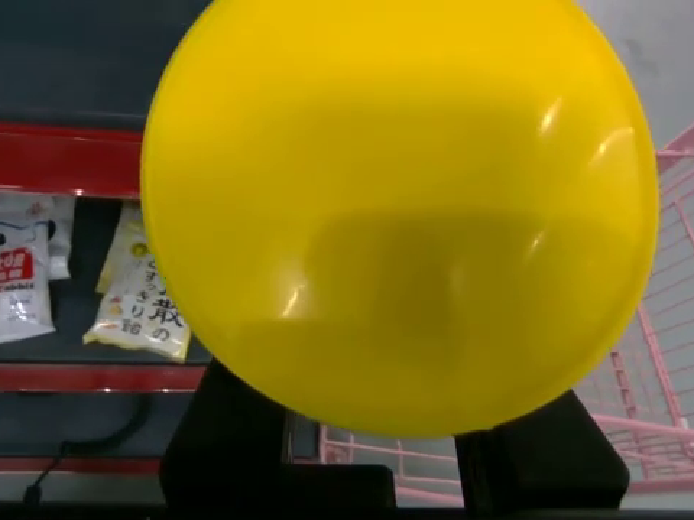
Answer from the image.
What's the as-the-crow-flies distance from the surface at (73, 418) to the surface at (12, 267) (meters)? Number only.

0.471

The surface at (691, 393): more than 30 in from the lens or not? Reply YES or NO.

YES

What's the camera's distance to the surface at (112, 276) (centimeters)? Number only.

63.7

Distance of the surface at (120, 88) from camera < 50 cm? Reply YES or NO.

YES

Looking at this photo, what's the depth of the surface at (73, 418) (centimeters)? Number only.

93.0

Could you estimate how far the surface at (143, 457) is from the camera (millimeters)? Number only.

924

